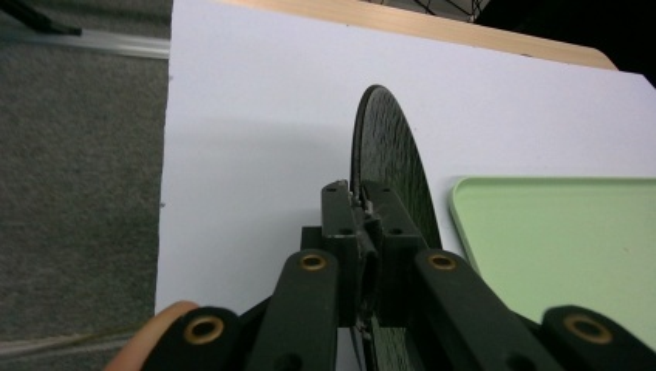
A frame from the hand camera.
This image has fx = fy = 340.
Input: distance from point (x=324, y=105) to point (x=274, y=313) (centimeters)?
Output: ~29.5 cm
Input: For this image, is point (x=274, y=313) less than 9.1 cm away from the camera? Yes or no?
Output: Yes
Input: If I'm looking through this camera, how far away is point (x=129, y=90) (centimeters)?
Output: ~107.1 cm
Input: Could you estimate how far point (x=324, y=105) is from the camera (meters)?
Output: ~0.336 m
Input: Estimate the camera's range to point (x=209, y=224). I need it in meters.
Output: ~0.242 m
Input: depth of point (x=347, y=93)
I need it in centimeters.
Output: ~35.5 cm
